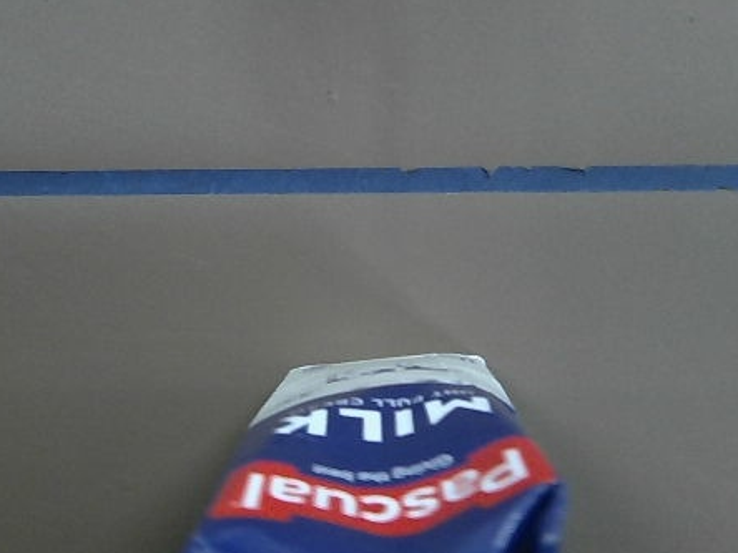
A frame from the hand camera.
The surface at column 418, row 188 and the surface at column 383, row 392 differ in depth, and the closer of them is the surface at column 383, row 392.
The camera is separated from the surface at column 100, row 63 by 30.1 cm.
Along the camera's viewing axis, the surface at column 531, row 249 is 29.7 cm out.
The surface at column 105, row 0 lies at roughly 30.0 cm from the camera.
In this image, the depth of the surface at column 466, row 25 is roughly 29.4 cm.
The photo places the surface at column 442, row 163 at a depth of 29.7 cm.
